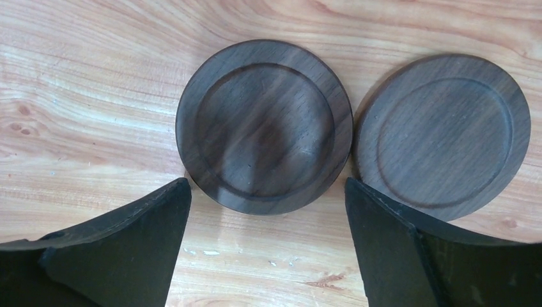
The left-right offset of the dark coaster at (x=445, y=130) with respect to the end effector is 9.6 centimeters to the right.
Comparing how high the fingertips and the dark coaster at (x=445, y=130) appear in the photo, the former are lower.
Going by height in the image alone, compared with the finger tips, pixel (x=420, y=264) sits lower.
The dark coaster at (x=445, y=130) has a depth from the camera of 13.9 centimeters.
